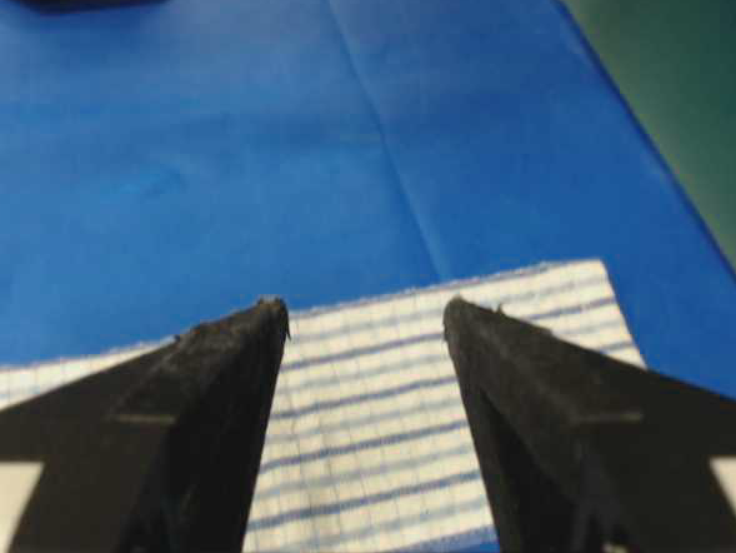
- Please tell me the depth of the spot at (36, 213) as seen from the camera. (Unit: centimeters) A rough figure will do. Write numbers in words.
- Forty-nine centimetres
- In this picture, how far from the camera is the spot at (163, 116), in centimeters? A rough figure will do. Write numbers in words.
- Fifty-five centimetres
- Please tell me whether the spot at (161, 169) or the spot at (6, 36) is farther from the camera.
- The spot at (6, 36)
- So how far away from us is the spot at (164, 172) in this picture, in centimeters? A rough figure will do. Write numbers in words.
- Fifty-one centimetres
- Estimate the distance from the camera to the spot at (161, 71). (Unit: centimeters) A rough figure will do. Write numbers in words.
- Fifty-eight centimetres
